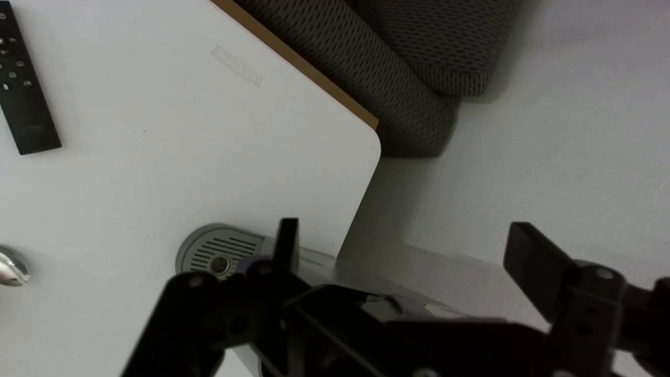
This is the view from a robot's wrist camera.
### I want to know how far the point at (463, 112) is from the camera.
93.3 cm

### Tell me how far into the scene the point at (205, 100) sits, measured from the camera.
51.6 cm

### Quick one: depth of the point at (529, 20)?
89.5 cm

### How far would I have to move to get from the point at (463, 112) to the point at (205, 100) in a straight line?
64.4 cm

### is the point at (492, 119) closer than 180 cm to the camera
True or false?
true

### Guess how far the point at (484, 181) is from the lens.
80.8 cm

